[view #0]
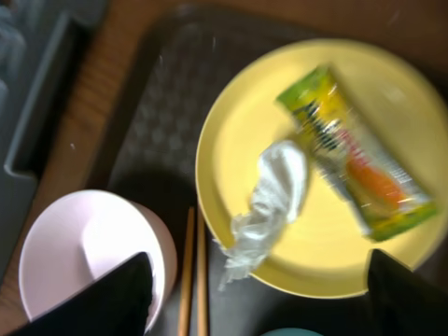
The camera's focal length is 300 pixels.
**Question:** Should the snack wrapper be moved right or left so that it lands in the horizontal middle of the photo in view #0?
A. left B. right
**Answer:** A. left

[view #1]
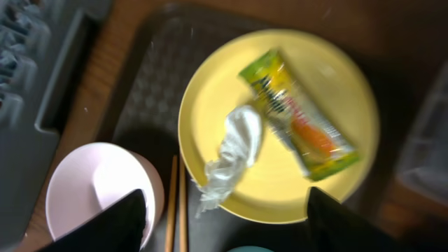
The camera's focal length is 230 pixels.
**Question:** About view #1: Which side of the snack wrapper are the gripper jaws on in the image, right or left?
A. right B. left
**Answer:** B. left

